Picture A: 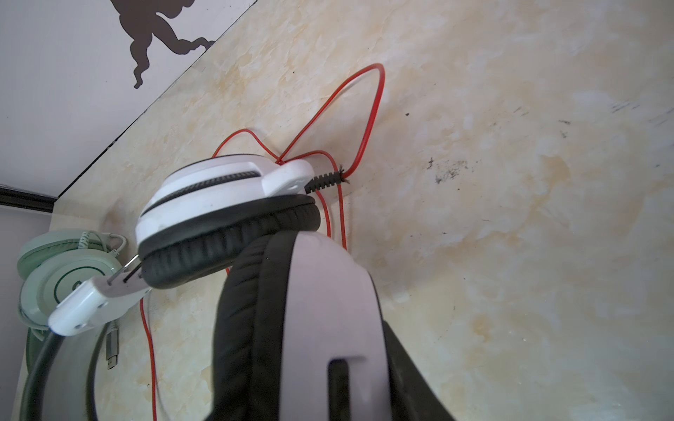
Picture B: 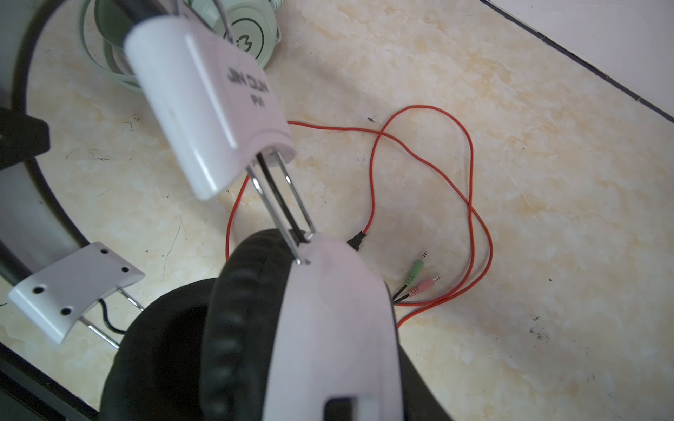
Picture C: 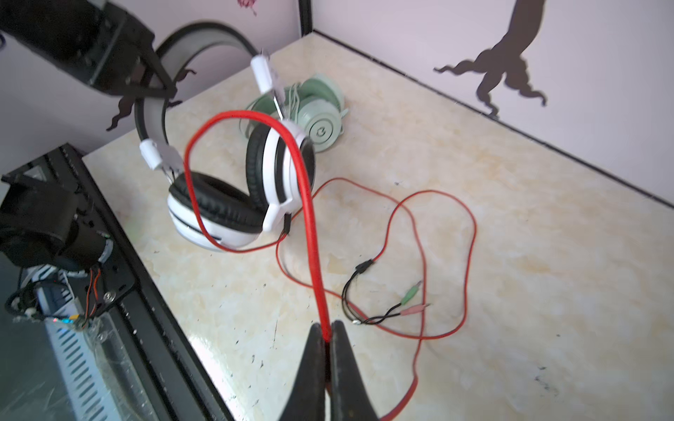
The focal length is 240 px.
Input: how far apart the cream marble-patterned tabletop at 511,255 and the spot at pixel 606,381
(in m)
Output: Approx. 0.164 m.
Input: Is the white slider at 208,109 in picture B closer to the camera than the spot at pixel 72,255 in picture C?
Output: Yep.
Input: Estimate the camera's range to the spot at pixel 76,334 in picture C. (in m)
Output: Approx. 0.333 m.
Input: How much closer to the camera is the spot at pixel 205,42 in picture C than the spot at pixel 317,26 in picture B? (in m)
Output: 0.082 m.
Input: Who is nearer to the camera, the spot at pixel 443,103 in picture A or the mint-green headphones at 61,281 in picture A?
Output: The spot at pixel 443,103 in picture A.
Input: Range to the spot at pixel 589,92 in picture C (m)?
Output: Approx. 0.452 m.
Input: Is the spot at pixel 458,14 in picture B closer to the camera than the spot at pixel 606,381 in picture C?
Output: Nope.
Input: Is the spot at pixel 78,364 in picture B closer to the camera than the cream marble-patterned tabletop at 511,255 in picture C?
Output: Yep.
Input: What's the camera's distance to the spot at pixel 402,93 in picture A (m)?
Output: Approx. 0.230 m.
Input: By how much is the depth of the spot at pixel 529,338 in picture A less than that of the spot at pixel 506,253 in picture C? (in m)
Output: 0.239 m.
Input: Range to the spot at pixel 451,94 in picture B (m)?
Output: Approx. 0.350 m.
